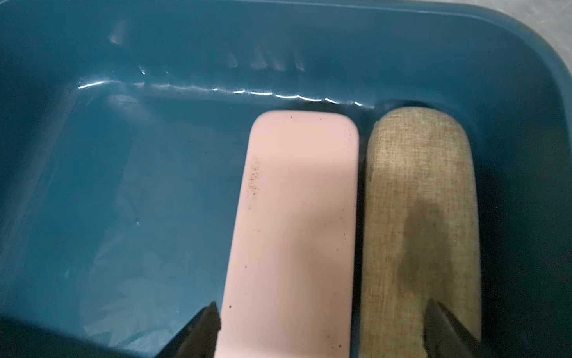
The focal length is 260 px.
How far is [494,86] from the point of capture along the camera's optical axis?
0.135 m

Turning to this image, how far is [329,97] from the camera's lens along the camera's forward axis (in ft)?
0.630

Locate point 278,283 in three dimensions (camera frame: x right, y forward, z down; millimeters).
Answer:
(-3, 144, 52)

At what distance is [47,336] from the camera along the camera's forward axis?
0.197m

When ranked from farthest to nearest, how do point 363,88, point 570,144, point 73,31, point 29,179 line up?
point 29,179 > point 73,31 > point 363,88 > point 570,144

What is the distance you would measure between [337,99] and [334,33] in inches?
1.91

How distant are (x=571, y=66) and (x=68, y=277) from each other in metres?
0.393

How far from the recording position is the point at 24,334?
200 millimetres

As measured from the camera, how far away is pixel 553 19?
18.5cm

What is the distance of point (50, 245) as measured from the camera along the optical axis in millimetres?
212

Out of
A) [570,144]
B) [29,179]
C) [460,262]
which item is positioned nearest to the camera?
[570,144]

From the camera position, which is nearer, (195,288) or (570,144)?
(570,144)

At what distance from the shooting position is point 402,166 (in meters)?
0.142

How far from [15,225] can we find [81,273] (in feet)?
0.207

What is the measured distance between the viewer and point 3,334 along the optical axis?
201 millimetres

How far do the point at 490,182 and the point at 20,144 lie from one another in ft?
1.071

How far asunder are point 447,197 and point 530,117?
5.4 cm

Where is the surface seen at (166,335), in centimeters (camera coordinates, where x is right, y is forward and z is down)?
(-7.5, 18.0, 9.3)

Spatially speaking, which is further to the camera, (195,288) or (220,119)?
(220,119)

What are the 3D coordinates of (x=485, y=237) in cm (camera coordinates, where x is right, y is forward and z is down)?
(12.1, 14.7, 3.3)

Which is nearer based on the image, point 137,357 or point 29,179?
point 137,357

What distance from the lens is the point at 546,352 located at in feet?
0.328

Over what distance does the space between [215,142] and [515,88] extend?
0.626ft
